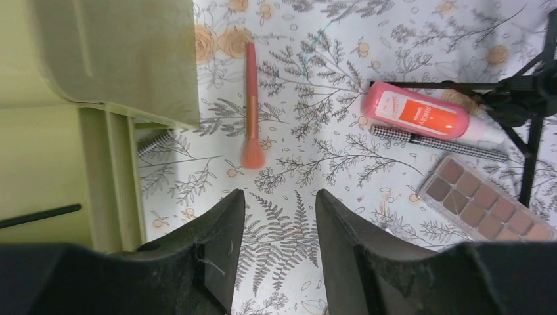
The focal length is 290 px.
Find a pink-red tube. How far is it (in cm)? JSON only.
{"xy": [417, 115], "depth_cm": 24.0}
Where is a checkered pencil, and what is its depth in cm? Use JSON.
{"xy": [436, 144], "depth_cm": 26.3}
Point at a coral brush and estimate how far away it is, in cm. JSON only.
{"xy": [251, 105], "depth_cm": 26.5}
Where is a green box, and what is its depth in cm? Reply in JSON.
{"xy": [112, 59], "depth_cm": 12.9}
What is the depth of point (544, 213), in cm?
27.4
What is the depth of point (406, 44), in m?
0.270
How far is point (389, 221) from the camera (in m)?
0.275
